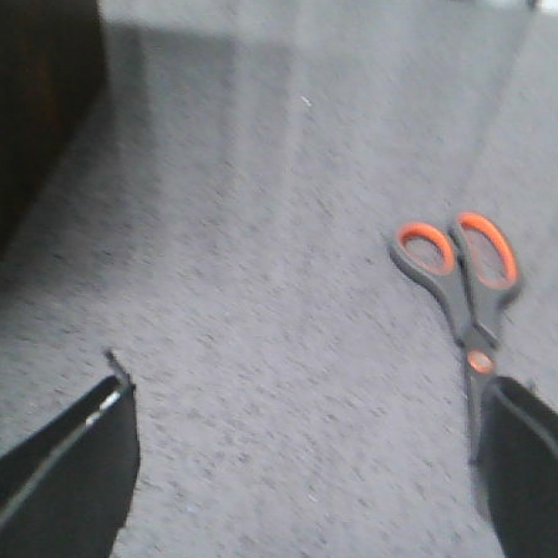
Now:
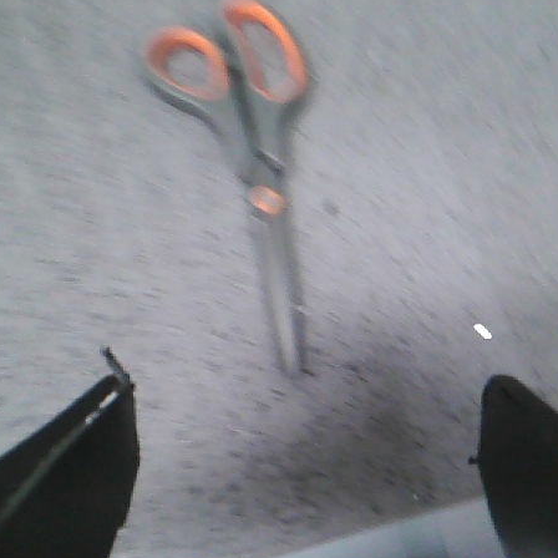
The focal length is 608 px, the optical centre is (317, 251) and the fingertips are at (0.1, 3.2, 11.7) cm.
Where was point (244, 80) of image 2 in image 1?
[468, 268]
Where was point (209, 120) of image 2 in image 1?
[438, 291]
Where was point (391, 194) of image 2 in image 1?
out of view
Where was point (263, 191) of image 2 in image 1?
[478, 355]
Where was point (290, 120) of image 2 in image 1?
[502, 308]
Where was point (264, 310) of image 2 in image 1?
[465, 452]
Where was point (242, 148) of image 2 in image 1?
[464, 318]
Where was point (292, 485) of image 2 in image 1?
out of view
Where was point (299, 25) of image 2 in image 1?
[514, 241]
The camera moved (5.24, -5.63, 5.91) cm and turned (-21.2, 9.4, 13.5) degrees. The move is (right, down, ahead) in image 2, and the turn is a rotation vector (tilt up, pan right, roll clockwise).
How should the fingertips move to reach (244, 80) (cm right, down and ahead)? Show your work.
Match in image 1: (468, 268)
Lens distortion: small
With the camera's turn undone = (468, 268) rotated by (21.2, -9.4, -13.5) degrees = (344, 12)
Shift in x = 344 - 244 = 100 px
Pixels from centre = 344 - 317 = 27 px
Depth = (focal length × move right - pixels from centre × move ahead) / shift = (608 × 5.24 - 27 × 5.91) / 100 = (3185.92 - 159.57) / 100 = 3026.35 / 100 = 30.3 cm
Right of the camera = (x - centre x) × depth / focal length = (244 - 317) × 30.3 / 608 = -3.6 cm
Down from the camera = (y - centre y) × depth / focal length = (80 - 251) × 30.3 / 608 = -8.5 cm
From the fingertips = (right, down, depth) - fingertips = (-3.6, -8.5, 30.3) - (0.1, 3.2, 11.7) = (-3.7, -11.7, 18.6) cm
Between the fingers? no
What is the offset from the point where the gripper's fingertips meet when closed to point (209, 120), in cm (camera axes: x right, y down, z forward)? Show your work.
Match in image 1: (438, 291)
Lens distortion: small
With the camera's turn undone = (438, 291) rotated by (21.2, -9.4, -13.5) degrees = (319, 44)
Shift in x = 319 - 209 = 110 px
Pixels from centre = 319 - 317 = 2 px
Depth = (focal length × move right - pixels from centre × move ahead) / shift = (608 × 5.24 - 2 × 5.91) / 110 = (3185.92 - 11.82) / 110 = 3174.1 / 110 = 28.9 cm
Right of the camera = (x - centre x) × depth / focal length = (209 - 317) × 28.9 / 608 = -5.1 cm
Down from the camera = (y - centre y) × depth / focal length = (120 - 251) × 28.9 / 608 = -6.2 cm
From the fingertips = (right, down, depth) - fingertips = (-5.1, -6.2, 28.9) - (0.1, 3.2, 11.7) = (-5.2, -9.4, 17.2) cm
Between the fingers? no
